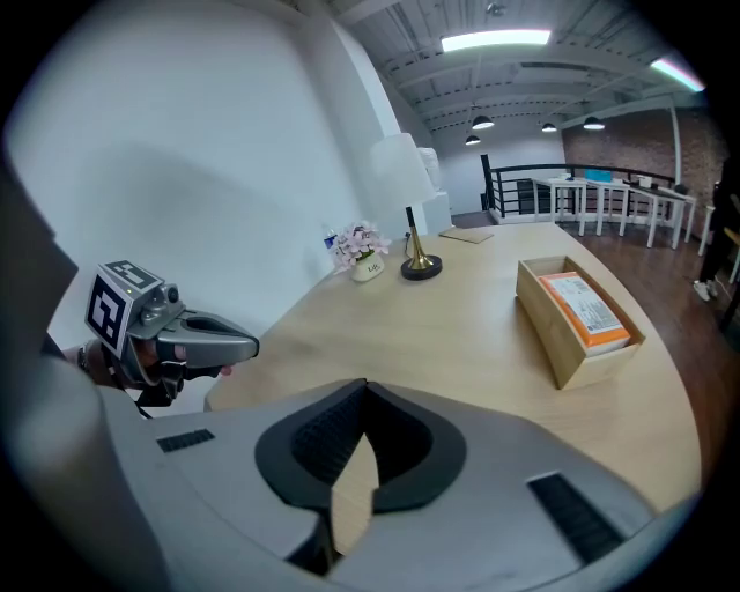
1. Distance of the spot at pixel x=426, y=212 from camera < 800 millimeters? (yes/no)
no
2. Please tell me the depth of the spot at pixel x=285, y=142 as seen from the camera. Report lengths in mm.
Approximately 560 millimeters.
3. Is the spot at pixel x=511, y=404 located more distant from the camera compared to the spot at pixel x=466, y=234? (yes/no)
no
4. does the spot at pixel x=473, y=187 sit closer to the lens than the spot at pixel x=426, y=331 does
(yes/no)
no
5. Camera distance of the spot at pixel x=449, y=165, in mm?
I'd say 3986 millimeters.
6. What distance is there between the spot at pixel x=473, y=187 and the spot at pixel x=449, y=165, in mm?
Around 912 millimeters.
